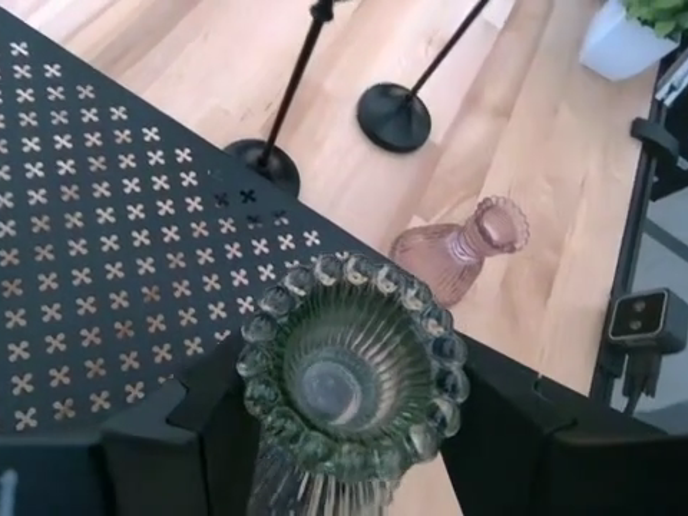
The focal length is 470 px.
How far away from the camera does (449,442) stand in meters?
0.088

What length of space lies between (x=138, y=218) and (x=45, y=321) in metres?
0.051

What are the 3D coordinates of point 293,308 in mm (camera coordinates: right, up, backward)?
(-10, -9, -86)

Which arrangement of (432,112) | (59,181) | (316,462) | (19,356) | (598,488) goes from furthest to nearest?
1. (432,112)
2. (59,181)
3. (19,356)
4. (316,462)
5. (598,488)

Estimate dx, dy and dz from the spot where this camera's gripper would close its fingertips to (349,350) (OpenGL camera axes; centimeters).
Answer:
(0.1, 0.2, 1.8)

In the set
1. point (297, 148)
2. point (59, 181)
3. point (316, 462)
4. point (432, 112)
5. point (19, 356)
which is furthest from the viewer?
point (432, 112)

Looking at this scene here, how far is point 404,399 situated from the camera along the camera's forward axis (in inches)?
3.41

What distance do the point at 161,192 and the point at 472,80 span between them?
1.255 ft

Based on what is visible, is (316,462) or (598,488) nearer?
(598,488)

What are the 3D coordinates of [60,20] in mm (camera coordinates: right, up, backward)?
(-221, 185, -342)

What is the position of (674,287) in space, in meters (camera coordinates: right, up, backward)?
(1.206, -0.108, -1.802)

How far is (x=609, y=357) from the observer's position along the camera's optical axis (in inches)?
15.89

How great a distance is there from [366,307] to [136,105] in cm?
15.9

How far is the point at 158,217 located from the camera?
0.181 meters

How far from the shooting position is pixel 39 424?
143mm

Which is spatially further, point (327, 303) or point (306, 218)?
point (306, 218)

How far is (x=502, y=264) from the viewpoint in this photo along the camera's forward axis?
1.339 ft

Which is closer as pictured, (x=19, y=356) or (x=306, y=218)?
(x=19, y=356)

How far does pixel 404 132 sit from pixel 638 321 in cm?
24.3

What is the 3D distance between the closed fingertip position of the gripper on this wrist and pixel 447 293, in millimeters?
268

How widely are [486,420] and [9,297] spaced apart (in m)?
0.161

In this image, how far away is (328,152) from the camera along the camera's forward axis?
38.6 cm

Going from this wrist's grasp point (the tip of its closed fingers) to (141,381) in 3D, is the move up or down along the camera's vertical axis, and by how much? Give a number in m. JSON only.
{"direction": "down", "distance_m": 0.024}

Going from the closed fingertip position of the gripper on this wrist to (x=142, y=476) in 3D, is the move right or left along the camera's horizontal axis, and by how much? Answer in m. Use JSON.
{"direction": "left", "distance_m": 0.018}

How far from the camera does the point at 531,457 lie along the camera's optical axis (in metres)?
0.065

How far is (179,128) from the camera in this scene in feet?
0.646

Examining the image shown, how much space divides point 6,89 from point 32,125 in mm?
19
